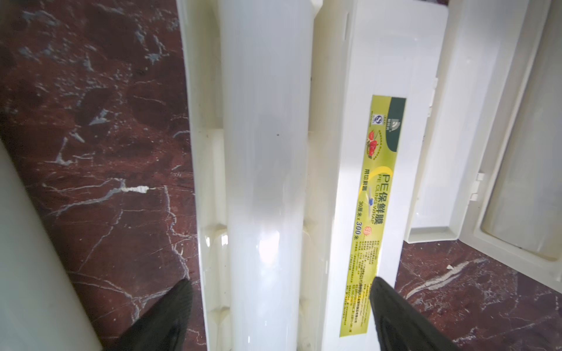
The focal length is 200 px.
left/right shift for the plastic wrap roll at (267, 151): 7 mm left
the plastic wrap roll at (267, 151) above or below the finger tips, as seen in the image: above
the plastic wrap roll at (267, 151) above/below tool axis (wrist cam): 48 mm up
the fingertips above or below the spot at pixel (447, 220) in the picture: below
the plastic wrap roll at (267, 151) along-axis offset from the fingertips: 44 mm
